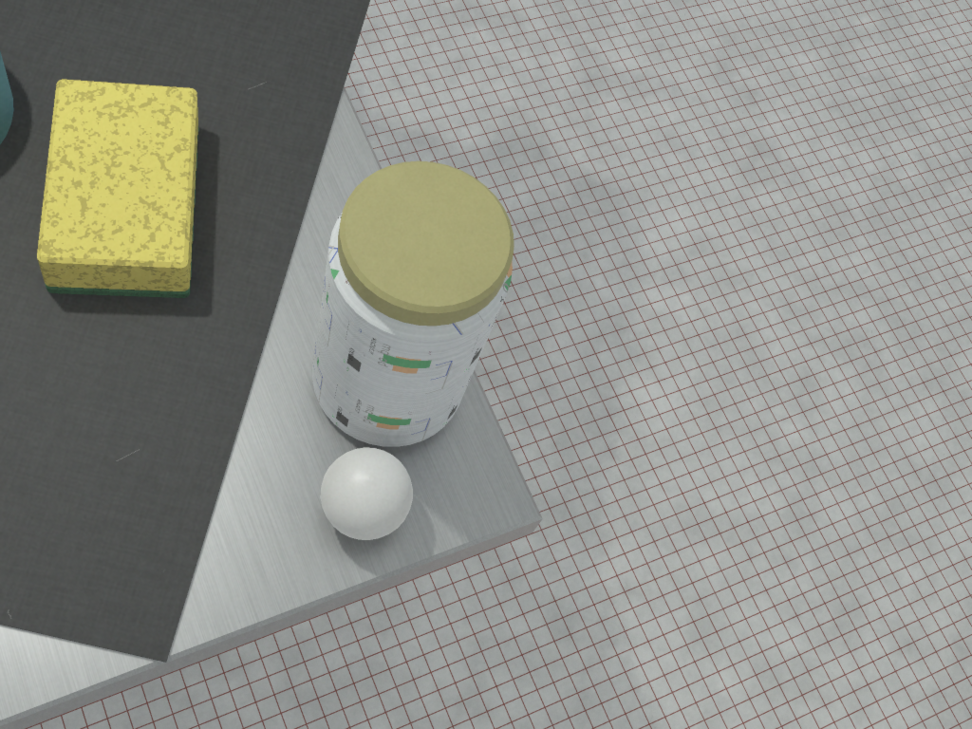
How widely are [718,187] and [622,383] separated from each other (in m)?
0.364

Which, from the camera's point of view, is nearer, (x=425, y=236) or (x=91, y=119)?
(x=425, y=236)

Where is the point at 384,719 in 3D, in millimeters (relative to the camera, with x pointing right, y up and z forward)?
(-113, -396, 1333)

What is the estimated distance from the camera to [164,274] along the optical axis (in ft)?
1.895

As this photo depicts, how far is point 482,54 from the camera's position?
1755 mm

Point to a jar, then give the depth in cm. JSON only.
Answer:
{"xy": [409, 300], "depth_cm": 46.1}

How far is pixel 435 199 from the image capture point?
483 mm

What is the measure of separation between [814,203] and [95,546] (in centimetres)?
141.8

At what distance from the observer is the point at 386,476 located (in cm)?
54.0

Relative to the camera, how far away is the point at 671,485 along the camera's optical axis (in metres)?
1.520

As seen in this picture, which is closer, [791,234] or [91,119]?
[91,119]

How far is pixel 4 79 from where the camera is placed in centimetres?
60.3

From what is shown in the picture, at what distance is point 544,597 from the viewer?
4.680 feet

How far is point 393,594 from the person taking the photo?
1.394m

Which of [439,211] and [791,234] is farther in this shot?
[791,234]

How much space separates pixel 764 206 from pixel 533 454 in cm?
53.9

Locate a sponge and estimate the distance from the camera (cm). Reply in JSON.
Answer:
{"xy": [120, 190], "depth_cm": 58.2}

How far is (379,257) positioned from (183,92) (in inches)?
8.23

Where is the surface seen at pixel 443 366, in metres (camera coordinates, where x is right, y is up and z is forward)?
(-0.018, -0.001, 0.507)
